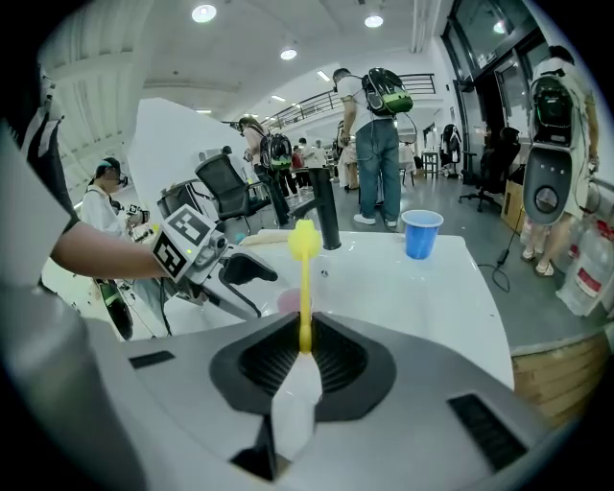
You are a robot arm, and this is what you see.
Is it more than 20 inches from the camera to the point at 278,307? Write 1 for yes and 0 for no.
0
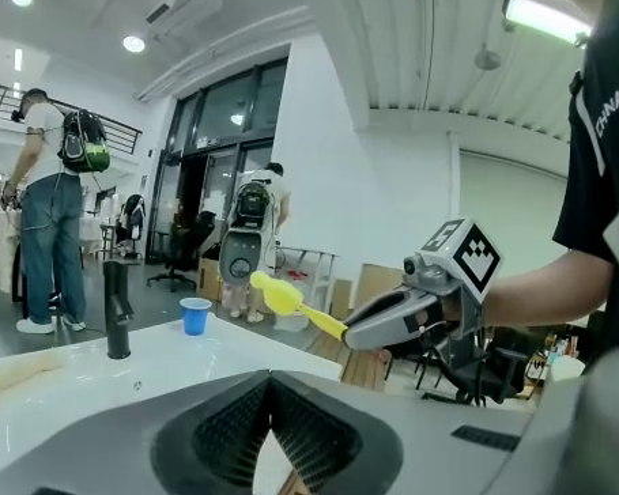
Is it more than 76 inches from the camera to the point at 136,219? Write 1 for yes and 0 for no.
1
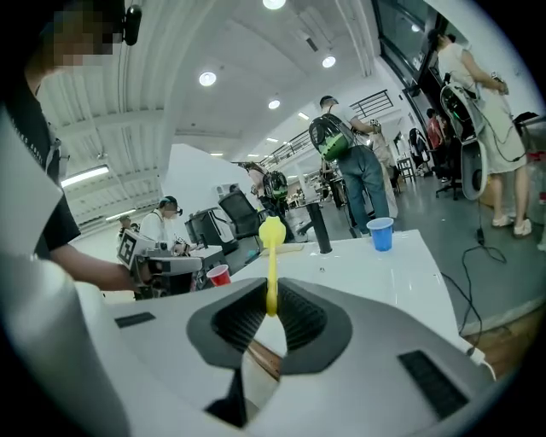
Is it more than 40 inches from the camera to the point at 196,214? Write 1 for yes and 0 for no.
1
